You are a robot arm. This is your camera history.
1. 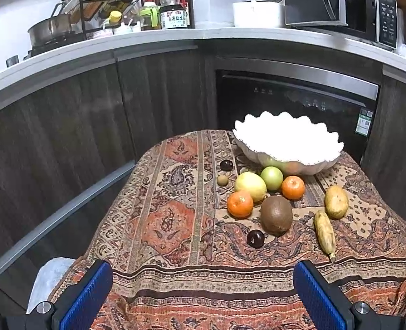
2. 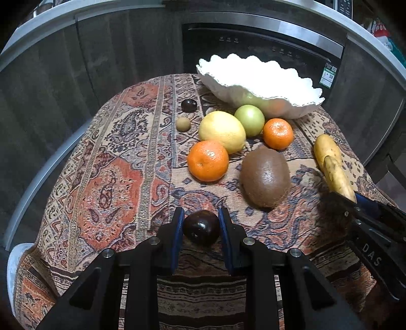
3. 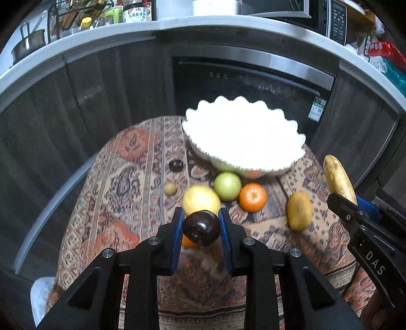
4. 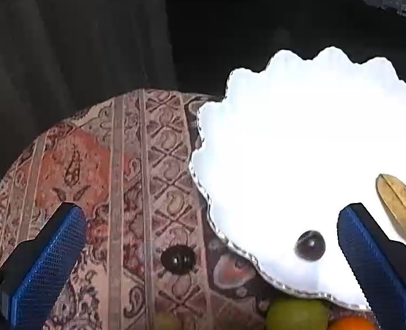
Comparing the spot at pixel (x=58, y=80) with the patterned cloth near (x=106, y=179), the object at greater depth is the spot at pixel (x=58, y=80).
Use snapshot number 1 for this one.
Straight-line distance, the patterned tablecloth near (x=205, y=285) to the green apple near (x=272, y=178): 25 centimeters.
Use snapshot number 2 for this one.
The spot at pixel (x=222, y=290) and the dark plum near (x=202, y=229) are 7 centimeters apart.
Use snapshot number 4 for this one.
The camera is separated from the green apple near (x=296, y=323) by 22 centimeters.
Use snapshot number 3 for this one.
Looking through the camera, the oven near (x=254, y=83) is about 44 centimeters away.
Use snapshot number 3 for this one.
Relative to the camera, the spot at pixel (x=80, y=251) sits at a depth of 19 centimeters.
